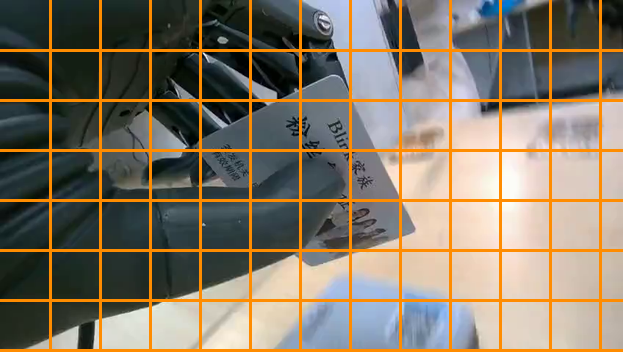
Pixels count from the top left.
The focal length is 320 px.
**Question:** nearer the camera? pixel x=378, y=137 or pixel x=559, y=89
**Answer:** Pixel x=378, y=137.

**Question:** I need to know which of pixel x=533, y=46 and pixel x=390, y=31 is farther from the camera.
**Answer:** Pixel x=533, y=46.

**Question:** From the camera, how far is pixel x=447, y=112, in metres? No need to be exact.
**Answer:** 0.72 m.

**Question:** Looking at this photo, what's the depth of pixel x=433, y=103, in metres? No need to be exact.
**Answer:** 0.73 m.

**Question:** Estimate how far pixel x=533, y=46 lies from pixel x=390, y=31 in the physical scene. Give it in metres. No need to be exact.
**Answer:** 2.46 m.

